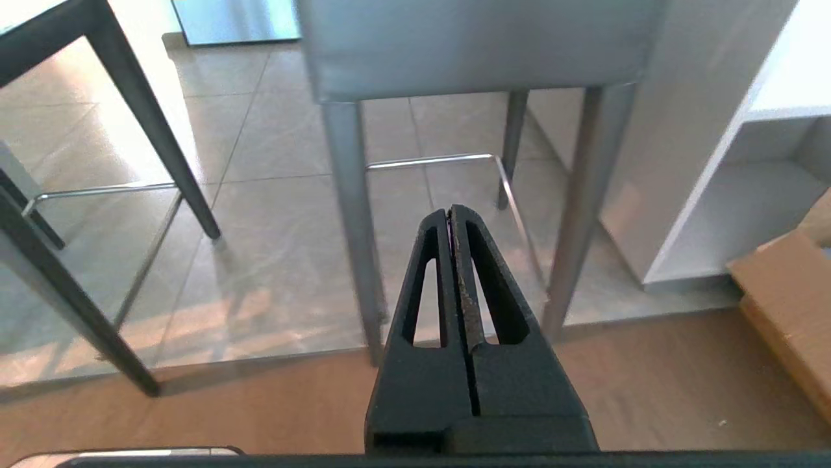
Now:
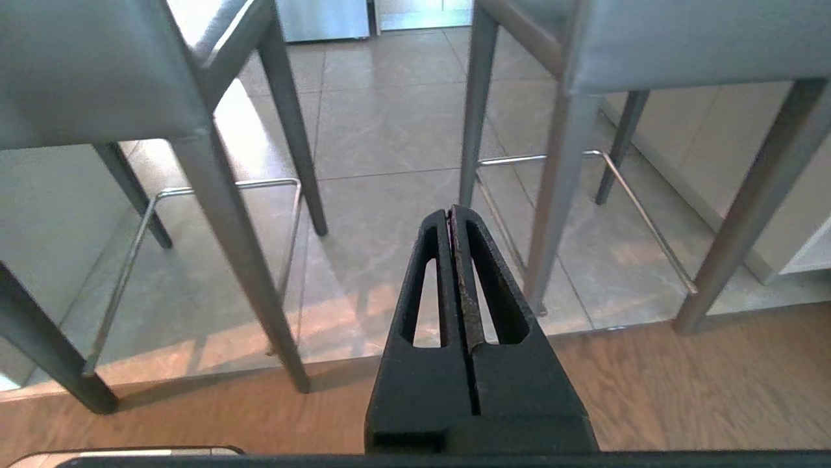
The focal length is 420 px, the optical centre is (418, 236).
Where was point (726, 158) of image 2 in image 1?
hidden
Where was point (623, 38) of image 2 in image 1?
[351, 44]
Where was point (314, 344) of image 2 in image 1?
[176, 347]
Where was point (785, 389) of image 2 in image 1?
[636, 400]
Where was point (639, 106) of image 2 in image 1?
[520, 107]
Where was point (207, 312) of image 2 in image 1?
hidden
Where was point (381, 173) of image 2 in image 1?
[290, 175]
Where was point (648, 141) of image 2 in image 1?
[556, 145]
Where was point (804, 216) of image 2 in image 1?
[658, 224]
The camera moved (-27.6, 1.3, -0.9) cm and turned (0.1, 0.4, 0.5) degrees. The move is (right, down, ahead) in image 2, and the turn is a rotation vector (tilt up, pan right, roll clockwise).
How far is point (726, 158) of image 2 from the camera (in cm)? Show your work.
In image 1: hidden, so can't triangulate
Depth ≈ 90.2 cm
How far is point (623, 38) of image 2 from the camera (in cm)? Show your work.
In image 1: (351, 44)
Lens distortion: small
Without the rotation = (351, 44) rotated by (-0.1, -0.4, -0.5) degrees = (346, 45)
Parallax in x = 346 - 623 = -277 px
Pixels from centre = 346 - 418 = -72 px
Depth = (focal length · move right - pixels from centre · move ahead) / parallax = (420 · (-27.6) - (-72) · (-0.9)) / (-277) = (-11592 - 64.8) / (-277) = -11656.8 / (-277) = 42.1 cm
